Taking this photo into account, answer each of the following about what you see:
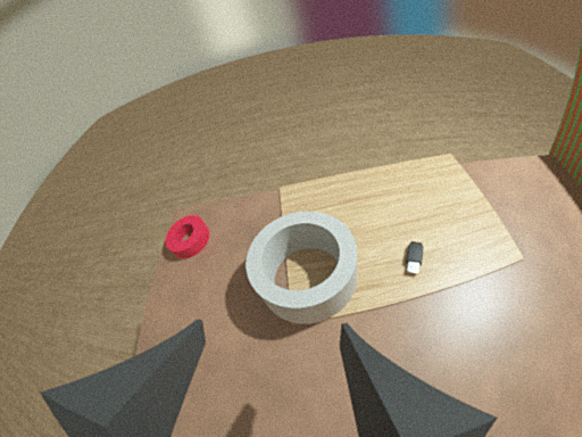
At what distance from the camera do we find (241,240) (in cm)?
33.6

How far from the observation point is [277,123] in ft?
5.993

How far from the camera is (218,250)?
333 millimetres

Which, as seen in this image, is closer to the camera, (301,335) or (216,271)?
(301,335)

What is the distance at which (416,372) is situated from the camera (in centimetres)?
18.8

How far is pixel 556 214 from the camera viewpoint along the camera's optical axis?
0.236 metres

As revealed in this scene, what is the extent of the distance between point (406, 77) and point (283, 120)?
1314 millimetres

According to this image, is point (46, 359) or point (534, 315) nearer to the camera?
point (534, 315)

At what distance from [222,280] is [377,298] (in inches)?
7.17

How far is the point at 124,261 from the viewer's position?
1.249 metres

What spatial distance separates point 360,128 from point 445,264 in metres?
1.497

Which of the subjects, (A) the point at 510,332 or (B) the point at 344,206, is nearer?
(A) the point at 510,332

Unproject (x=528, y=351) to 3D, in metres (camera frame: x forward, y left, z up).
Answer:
(0.158, -0.242, -0.135)

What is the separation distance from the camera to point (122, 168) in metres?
2.046

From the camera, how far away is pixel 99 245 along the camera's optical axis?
55.14 inches

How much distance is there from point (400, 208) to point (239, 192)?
1.169 metres

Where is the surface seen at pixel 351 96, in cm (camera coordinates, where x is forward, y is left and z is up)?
(191.5, -50.0, 100.5)

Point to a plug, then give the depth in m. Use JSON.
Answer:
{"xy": [414, 256], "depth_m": 0.255}
